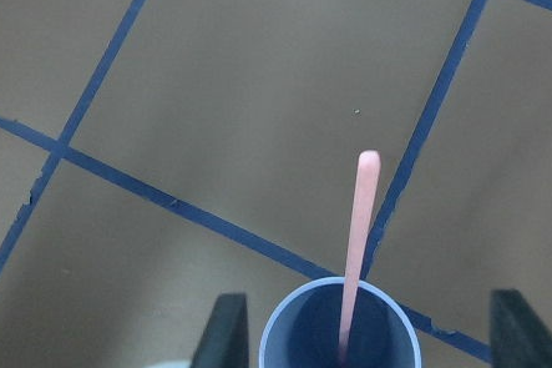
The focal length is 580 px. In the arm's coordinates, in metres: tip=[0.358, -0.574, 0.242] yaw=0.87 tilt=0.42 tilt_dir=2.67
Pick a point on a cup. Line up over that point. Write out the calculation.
Cup: at (314, 363)
Spot straight below the gripper: (378, 303)
Offset right in the image ≈ -0.044 m
Offset up in the image ≈ -0.038 m
Image right, in the arm's axes = (cos(yaw), sin(yaw)) = (cos(0.87), sin(0.87)) = (0.645, 0.764)
Image up, in the arm's axes = (-sin(yaw), cos(yaw)) = (-0.764, 0.645)
Move = offset right · image right + offset up · image up = -0.044 · (0.645, 0.764) + (-0.038) · (-0.764, 0.645) = (0.001, -0.058) m
Goal = tip + move = (0.358, -0.574) + (0.001, -0.058) = (0.359, -0.632) m
Length of the move = √(0.001² + (-0.058)²) = 0.058 m
Lined up to begin with (within 0.02 m)? 0.058 ≥ 0.02, so no
